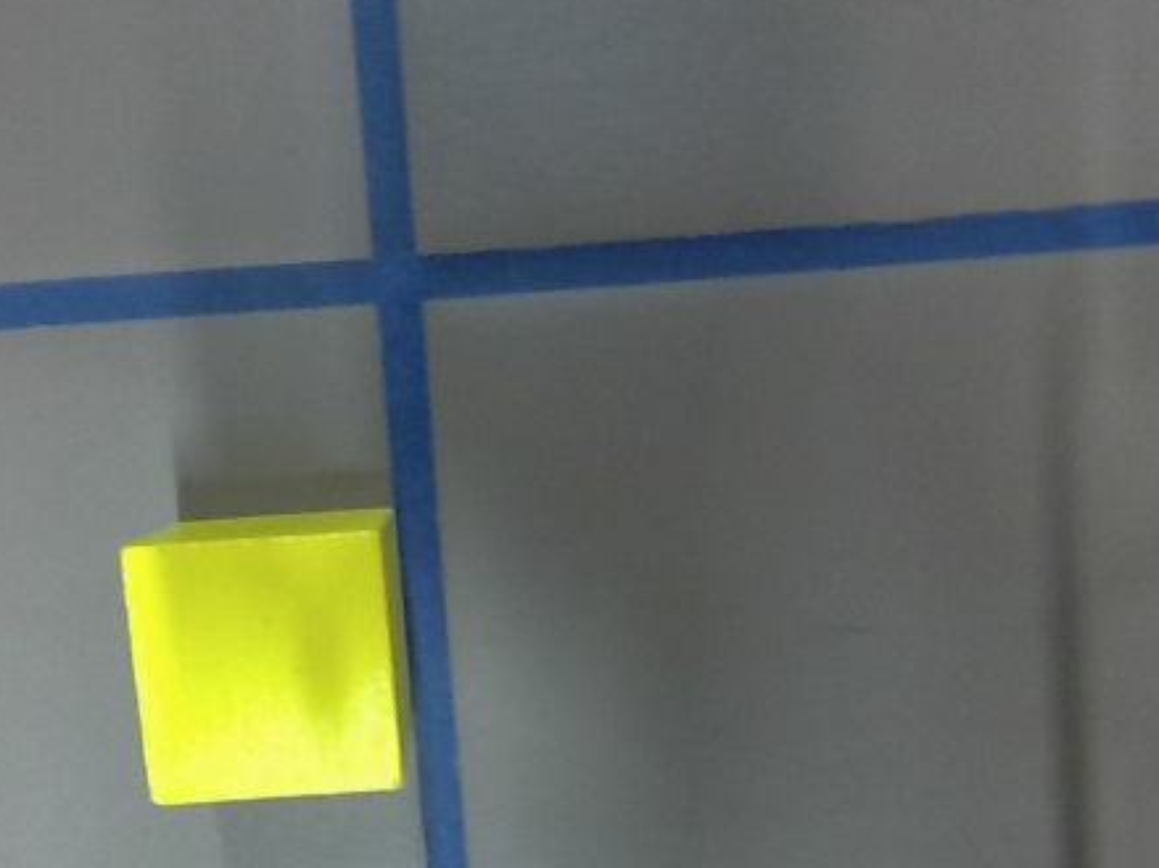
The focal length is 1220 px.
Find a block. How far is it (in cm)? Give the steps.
Pixel: (265, 618)
Edges: (136, 666), (402, 647)
Size in the image = sqrt((402 - 136)**2 + (666 - 647)**2) = 267 px
Physical size ~ 5.1 cm
Distance = focal length * physical size / size in the image = 1220 * 5.1 / 267 = 23.3 cm
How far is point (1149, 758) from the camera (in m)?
0.286
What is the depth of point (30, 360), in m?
0.275
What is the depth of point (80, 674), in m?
0.286
